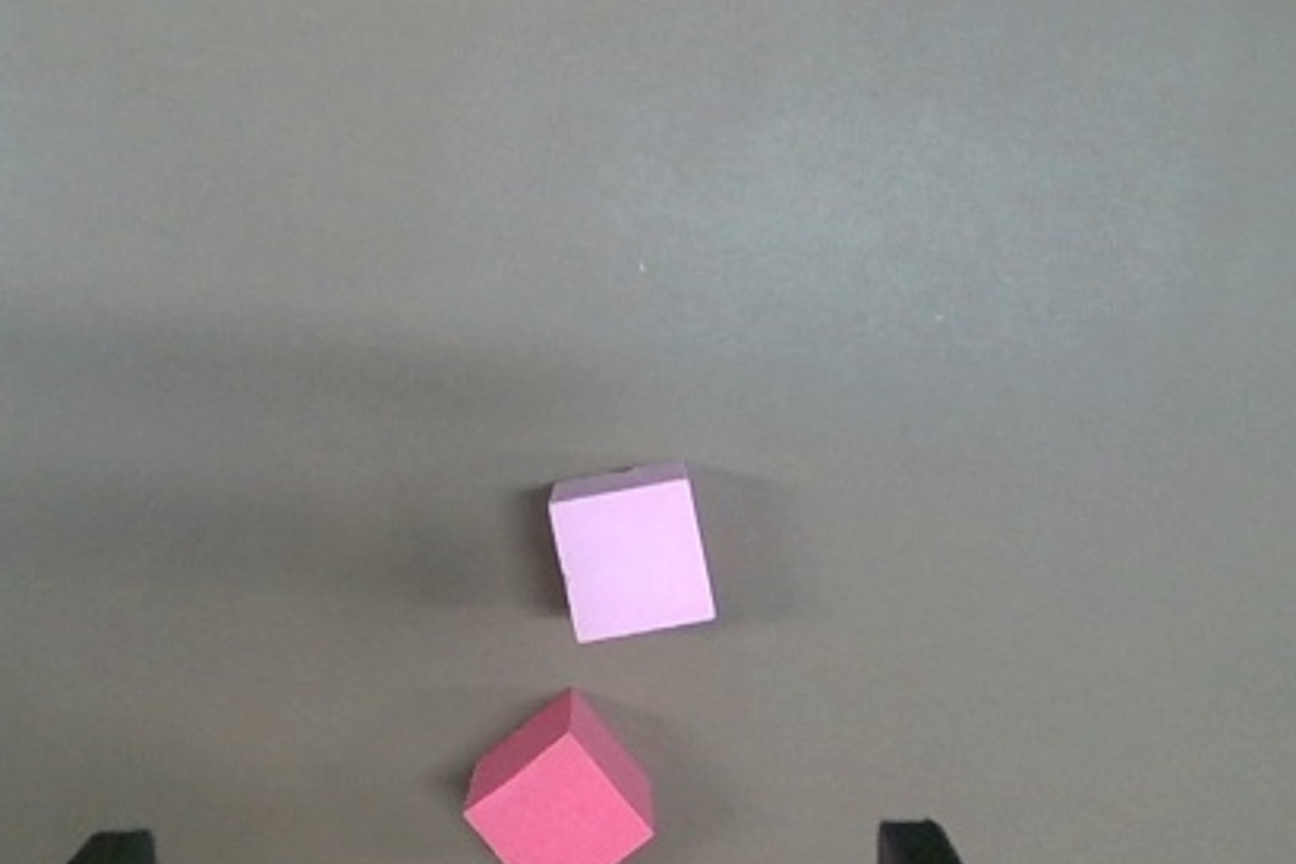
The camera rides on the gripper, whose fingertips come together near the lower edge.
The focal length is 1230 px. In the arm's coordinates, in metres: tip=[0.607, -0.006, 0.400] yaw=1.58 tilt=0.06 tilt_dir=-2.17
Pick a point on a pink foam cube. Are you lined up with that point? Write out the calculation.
Pink foam cube: pixel (629, 531)
Where the gripper would land: (612, 452)
Offset right in the picture ≈ 0.009 m
Offset up in the picture ≈ -0.025 m
Picture right, in the arm's axes = (cos(yaw), sin(yaw)) = (cos(1.58), sin(1.58)) = (-0.009, 1.000)
Picture up, in the arm's axes = (-sin(yaw), cos(yaw)) = (-1.000, -0.009)
Move = offset right × picture right + offset up × picture up = 0.009 × (-0.009, 1.000) + (-0.025) × (-1.000, -0.009) = (0.025, 0.009) m
Goal = tip + move = (0.607, -0.006) + (0.025, 0.009) = (0.632, 0.003) m
Distance to move = √(0.025² + 0.009²) = 0.027 m
Lined up (within 0.02 m)? 0.027 ≥ 0.02, so no
